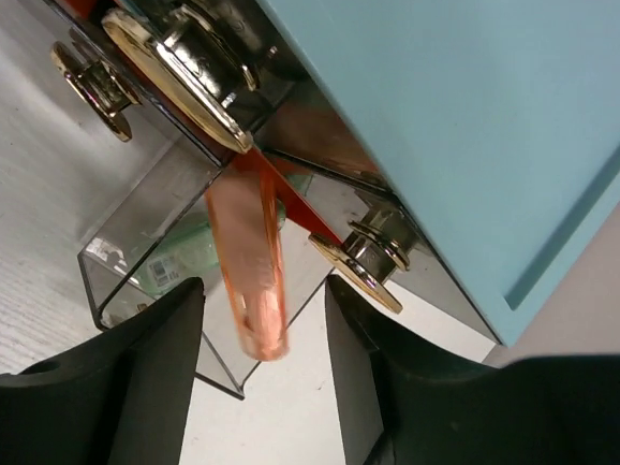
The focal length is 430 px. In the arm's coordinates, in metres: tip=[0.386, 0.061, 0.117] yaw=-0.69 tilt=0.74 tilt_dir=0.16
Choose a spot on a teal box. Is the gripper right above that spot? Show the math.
Teal box: pixel (447, 98)
Where the gripper would land: (180, 219)
Gap right in the picture ~ 0.014 m
Gap up in the picture ~ 0.063 m
Picture right, in the arm's axes = (cos(yaw), sin(yaw)) = (cos(-0.69), sin(-0.69)) = (0.771, -0.637)
Picture up, in the arm's axes = (-sin(yaw), cos(yaw)) = (0.637, 0.771)
Move = gap right * picture right + gap up * picture up = 0.014 * (0.771, -0.637) + 0.063 * (0.637, 0.771) = (0.051, 0.040) m
Goal = tip + move = (0.386, 0.061) + (0.051, 0.040) = (0.437, 0.101) m
Distance to move = sqrt(0.051**2 + 0.040**2) = 0.065 m
Lined up (within 0.02 m)? 0.065 >= 0.02, so no
